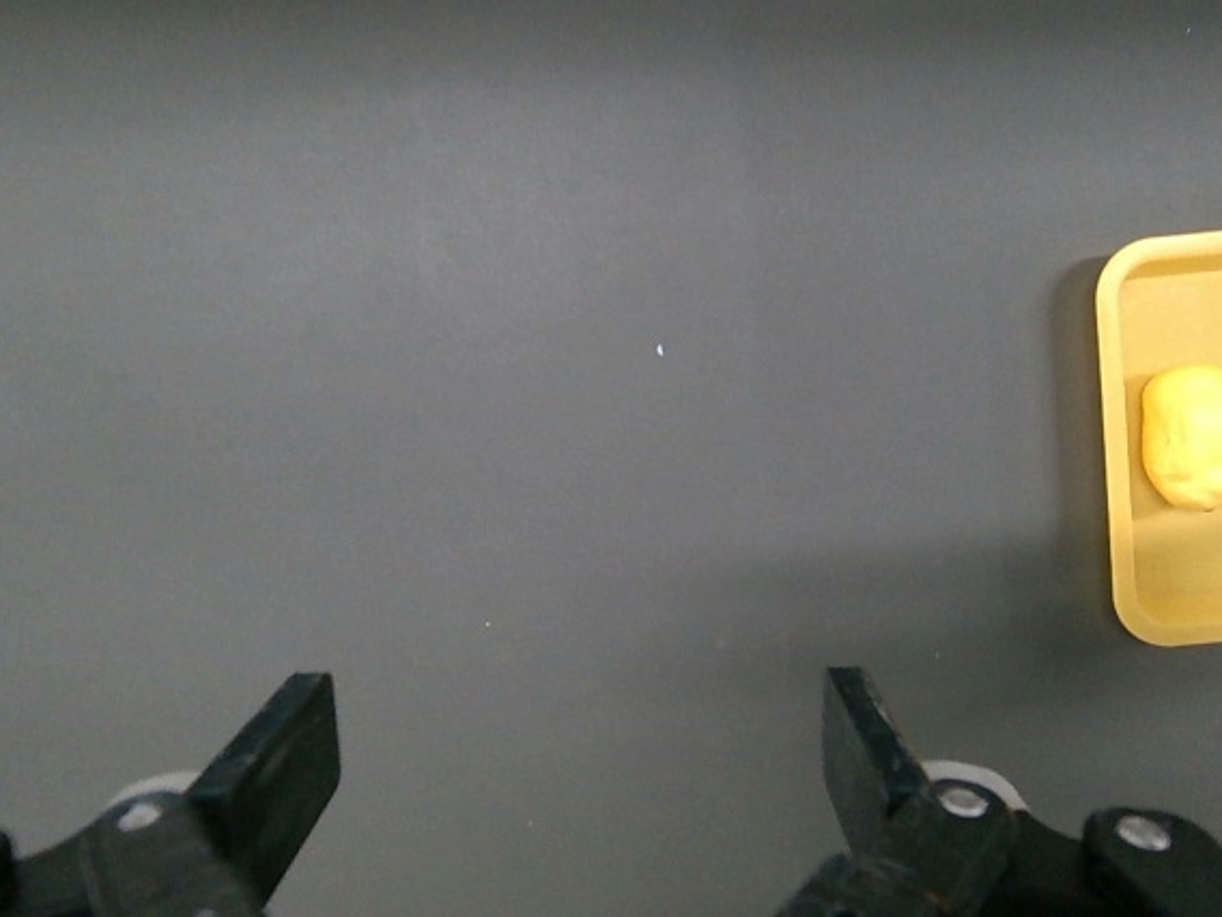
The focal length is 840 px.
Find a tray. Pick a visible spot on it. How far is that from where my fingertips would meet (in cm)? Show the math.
Where the fingertips would meet: at (582, 725), depth: about 16.4 cm
Tray: at (1210, 298), depth: about 54.6 cm
Forward = object depth - fingertip depth = 54.6 - 16.4 = 38.2 cm
Right of the fingertips: about 39.1 cm
Down from the fingertips: about -13.6 cm
Distance = sqrt(forward^2 + right^2 + down^2) = sqrt(38.2^2 + 39.1^2 + (-13.6)^2) = 56.3 cm
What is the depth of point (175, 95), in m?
0.55
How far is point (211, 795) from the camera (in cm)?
11.5
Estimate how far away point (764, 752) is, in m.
0.57
